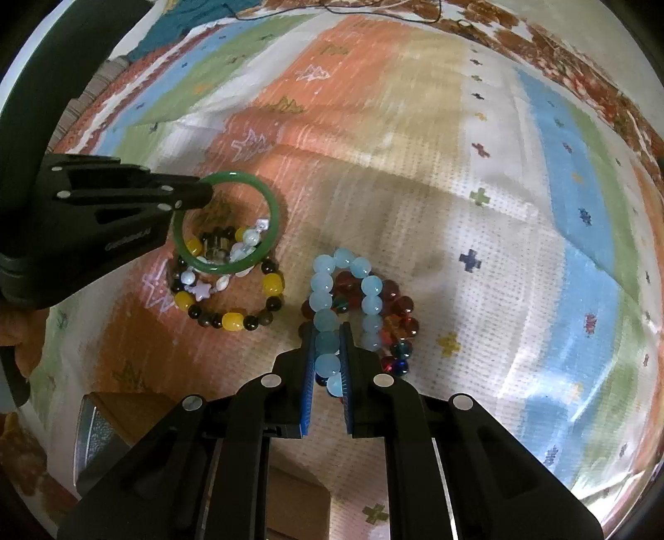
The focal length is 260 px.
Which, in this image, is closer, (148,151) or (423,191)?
(423,191)

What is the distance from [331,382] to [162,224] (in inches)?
4.21

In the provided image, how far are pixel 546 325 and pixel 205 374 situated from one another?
0.24m

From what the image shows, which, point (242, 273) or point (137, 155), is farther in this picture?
point (137, 155)

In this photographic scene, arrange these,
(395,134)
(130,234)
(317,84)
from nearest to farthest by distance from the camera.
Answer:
(130,234) → (395,134) → (317,84)

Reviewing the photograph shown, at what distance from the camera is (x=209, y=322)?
0.483ft

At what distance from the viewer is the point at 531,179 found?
17.0cm

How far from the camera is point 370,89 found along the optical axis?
0.695 feet

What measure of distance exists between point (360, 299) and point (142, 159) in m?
0.26

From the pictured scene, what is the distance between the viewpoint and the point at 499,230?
155 mm

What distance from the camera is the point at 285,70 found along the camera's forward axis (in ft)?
0.76

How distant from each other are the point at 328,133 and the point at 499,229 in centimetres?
15.5

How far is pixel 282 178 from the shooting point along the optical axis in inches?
7.02

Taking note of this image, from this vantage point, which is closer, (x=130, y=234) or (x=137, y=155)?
(x=130, y=234)

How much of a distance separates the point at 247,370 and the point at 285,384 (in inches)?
3.22

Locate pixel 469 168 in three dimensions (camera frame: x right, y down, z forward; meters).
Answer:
(0.112, -0.084, 0.173)

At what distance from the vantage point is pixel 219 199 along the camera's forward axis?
176 mm

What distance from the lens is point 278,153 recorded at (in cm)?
18.7

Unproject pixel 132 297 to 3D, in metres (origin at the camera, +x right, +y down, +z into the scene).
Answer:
(-0.148, 0.019, 0.147)

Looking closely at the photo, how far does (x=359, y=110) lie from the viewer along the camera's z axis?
20.0 cm

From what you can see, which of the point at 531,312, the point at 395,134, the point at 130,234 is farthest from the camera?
the point at 395,134

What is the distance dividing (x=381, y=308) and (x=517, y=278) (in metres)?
0.10

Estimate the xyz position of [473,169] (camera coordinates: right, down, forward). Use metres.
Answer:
(0.116, -0.083, 0.172)
